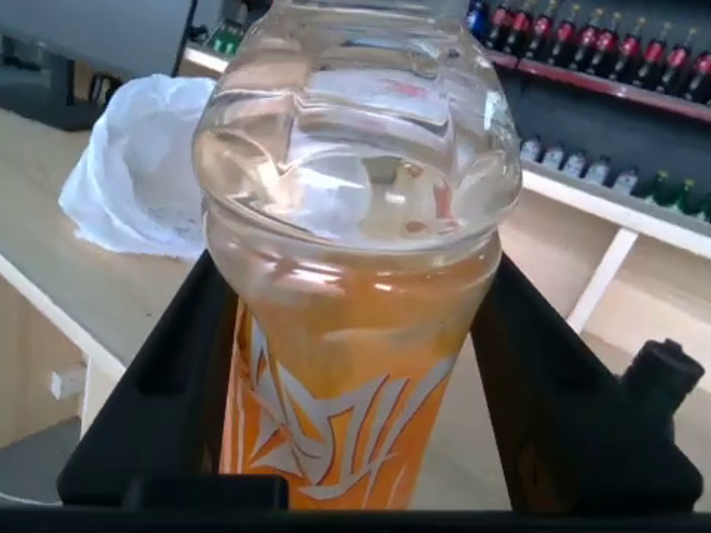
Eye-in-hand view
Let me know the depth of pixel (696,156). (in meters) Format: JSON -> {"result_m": 1.95}
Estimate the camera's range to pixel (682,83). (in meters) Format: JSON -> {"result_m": 1.87}
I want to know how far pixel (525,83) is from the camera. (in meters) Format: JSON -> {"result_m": 2.18}
